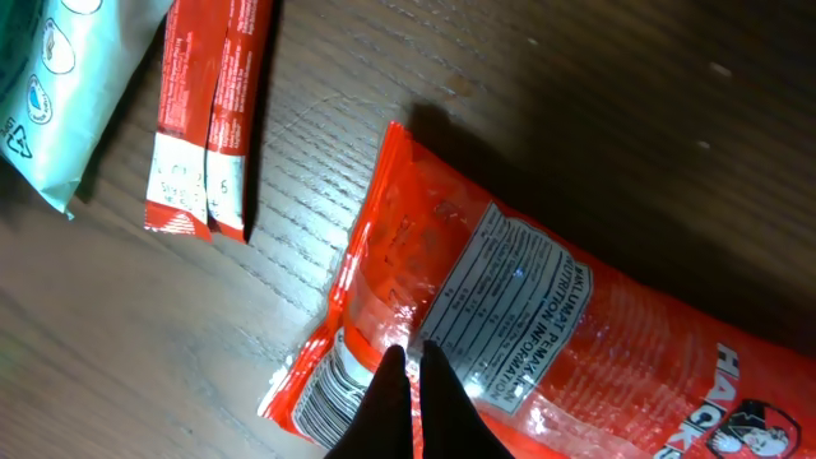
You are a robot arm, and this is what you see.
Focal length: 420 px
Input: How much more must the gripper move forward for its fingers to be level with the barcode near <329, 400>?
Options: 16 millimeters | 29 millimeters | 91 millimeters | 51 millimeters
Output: 16 millimeters
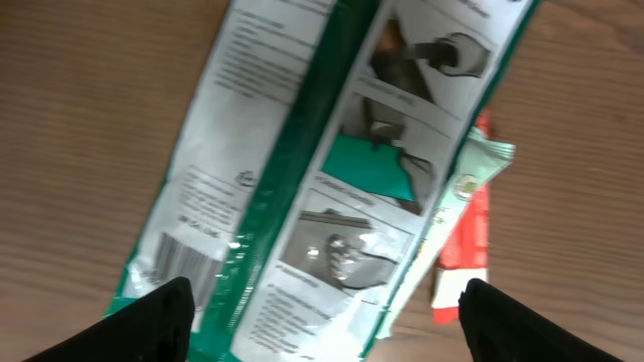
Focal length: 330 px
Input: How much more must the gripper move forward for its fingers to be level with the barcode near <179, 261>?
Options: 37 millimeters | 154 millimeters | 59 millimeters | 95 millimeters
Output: 59 millimeters
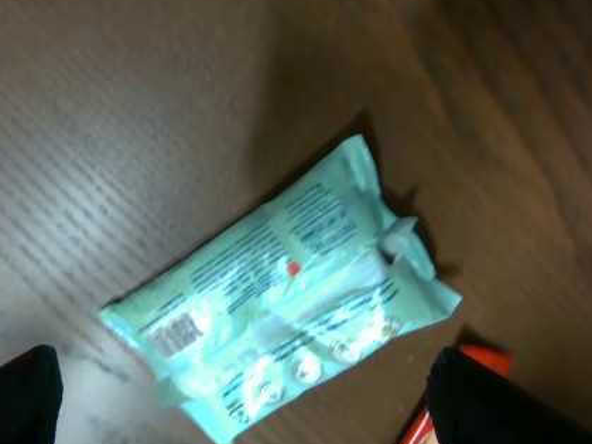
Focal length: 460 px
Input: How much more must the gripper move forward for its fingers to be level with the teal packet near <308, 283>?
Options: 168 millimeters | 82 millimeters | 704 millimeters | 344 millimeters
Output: 82 millimeters
